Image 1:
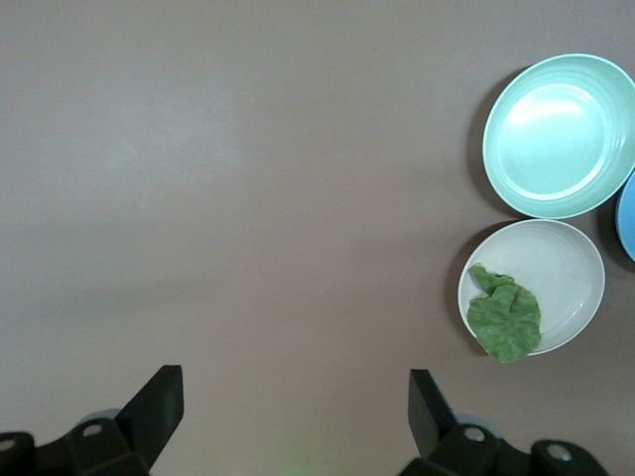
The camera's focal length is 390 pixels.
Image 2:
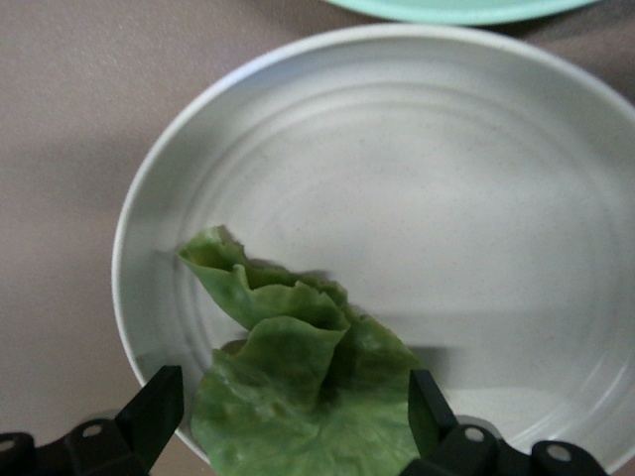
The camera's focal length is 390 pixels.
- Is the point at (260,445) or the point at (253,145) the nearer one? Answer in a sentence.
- Measured from the camera, the closer of the point at (260,445) and the point at (253,145) is the point at (253,145).
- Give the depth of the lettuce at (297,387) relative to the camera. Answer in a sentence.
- The image puts the lettuce at (297,387) at a depth of 14.7 cm.
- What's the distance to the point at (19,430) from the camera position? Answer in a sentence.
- From where the picture was taken, the point at (19,430) is about 21.8 cm away.
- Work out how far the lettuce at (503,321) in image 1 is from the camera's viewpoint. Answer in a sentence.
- The lettuce at (503,321) in image 1 sits 53.7 cm from the camera.
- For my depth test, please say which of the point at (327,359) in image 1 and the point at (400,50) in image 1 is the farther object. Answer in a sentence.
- Between the point at (327,359) in image 1 and the point at (400,50) in image 1, the one lying at greater depth is the point at (327,359) in image 1.
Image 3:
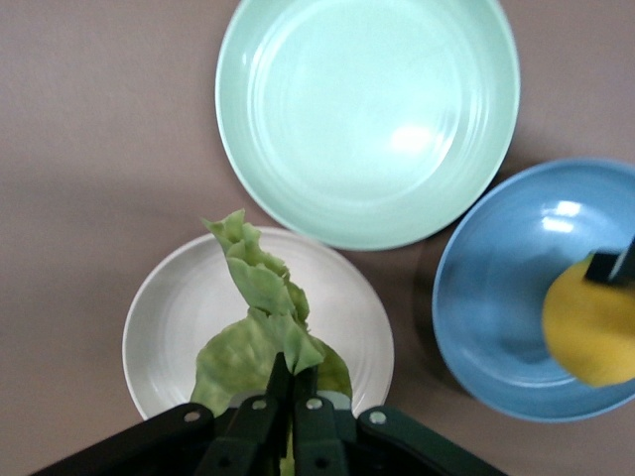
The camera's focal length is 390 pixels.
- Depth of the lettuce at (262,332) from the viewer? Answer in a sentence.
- In camera coordinates, the lettuce at (262,332) has a depth of 14.0 cm.
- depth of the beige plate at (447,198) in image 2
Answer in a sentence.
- The beige plate at (447,198) in image 2 is at a depth of 13.0 cm.
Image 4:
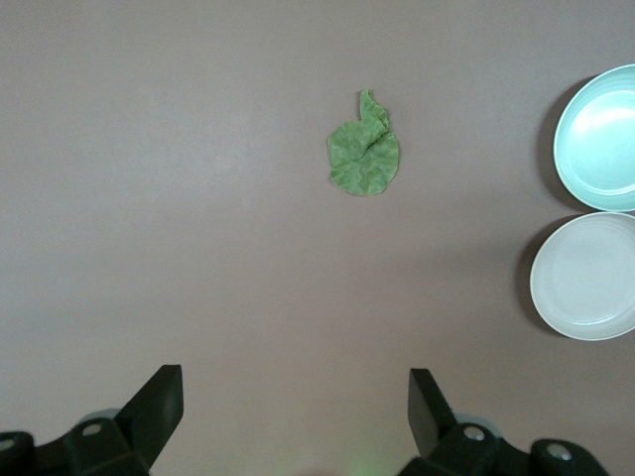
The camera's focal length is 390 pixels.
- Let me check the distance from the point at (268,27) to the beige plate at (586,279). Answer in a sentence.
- Going straight from the point at (268,27) to the beige plate at (586,279) covers 60.4 cm.
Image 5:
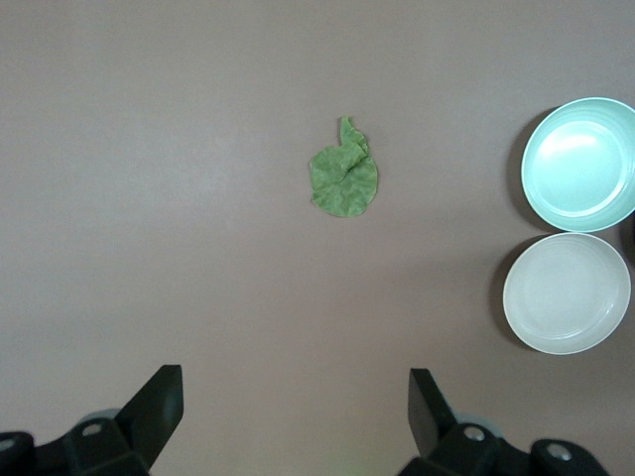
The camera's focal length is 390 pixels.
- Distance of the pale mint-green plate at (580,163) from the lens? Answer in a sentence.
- The pale mint-green plate at (580,163) has a depth from the camera of 58.4 cm.
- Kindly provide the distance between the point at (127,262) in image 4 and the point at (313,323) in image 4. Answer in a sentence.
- The segment joining the point at (127,262) in image 4 and the point at (313,323) in image 4 has a length of 32.0 cm.
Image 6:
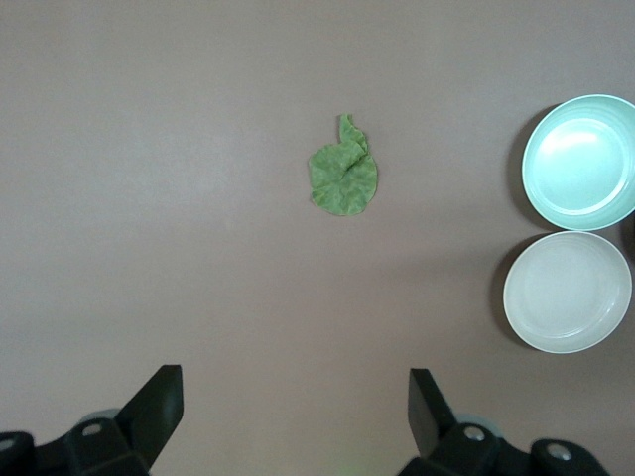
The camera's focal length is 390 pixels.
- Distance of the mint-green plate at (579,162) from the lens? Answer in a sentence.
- The scene depth at the mint-green plate at (579,162) is 58.0 cm.
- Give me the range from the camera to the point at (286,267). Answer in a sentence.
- In this image, the depth of the point at (286,267) is roughly 61.8 cm.
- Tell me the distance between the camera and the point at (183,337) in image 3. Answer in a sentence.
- The range from the camera to the point at (183,337) in image 3 is 29.4 cm.
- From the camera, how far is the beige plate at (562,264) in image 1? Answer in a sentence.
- From the lens, the beige plate at (562,264) in image 1 is about 53.0 cm away.
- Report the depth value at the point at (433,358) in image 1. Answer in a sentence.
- The range from the camera to the point at (433,358) in image 1 is 57.3 cm.
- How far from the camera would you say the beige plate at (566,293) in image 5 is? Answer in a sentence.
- The distance from the camera to the beige plate at (566,293) in image 5 is 61.6 cm.
